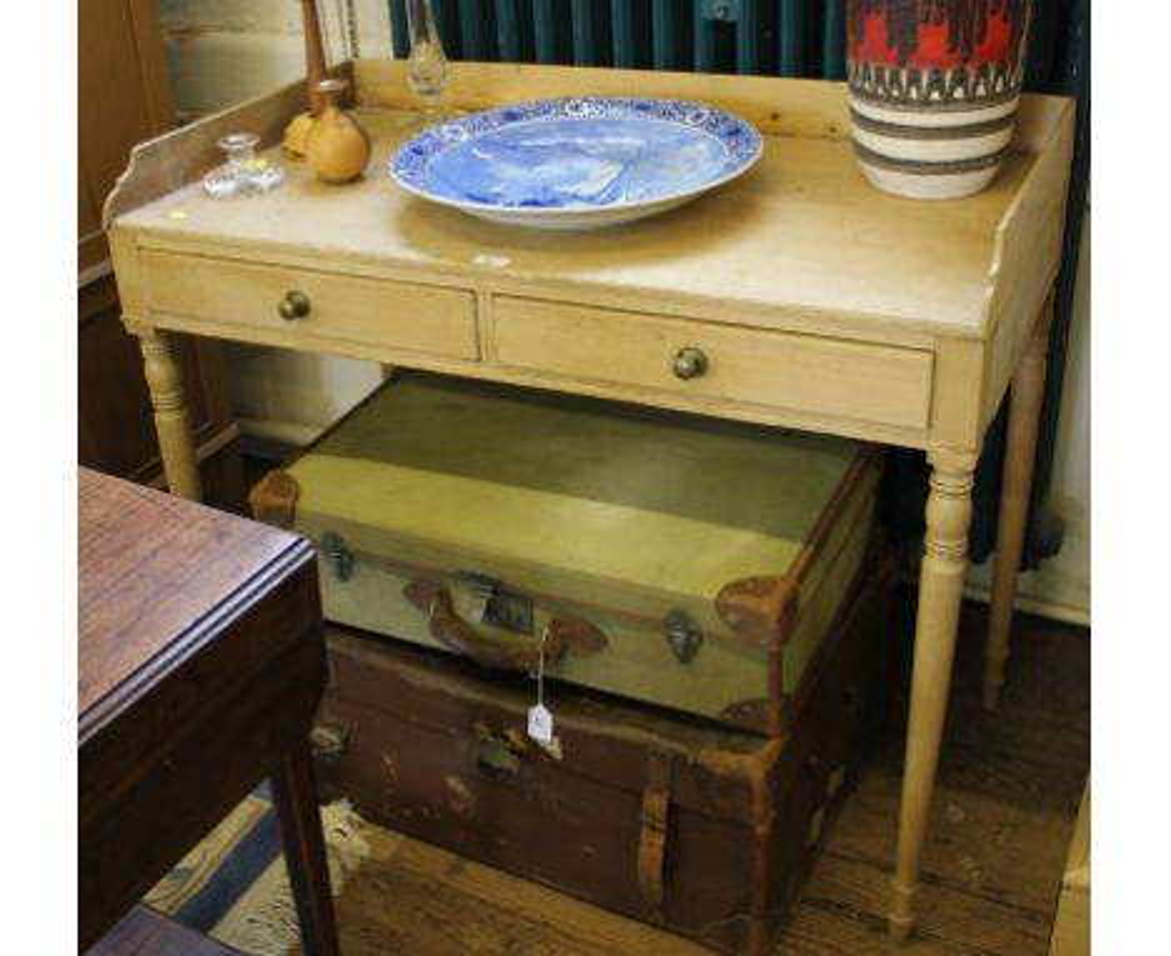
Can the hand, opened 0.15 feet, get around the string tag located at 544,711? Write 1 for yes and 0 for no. 1
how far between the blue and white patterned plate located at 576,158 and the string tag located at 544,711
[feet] 2.0
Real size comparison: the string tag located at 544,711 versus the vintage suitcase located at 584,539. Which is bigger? vintage suitcase
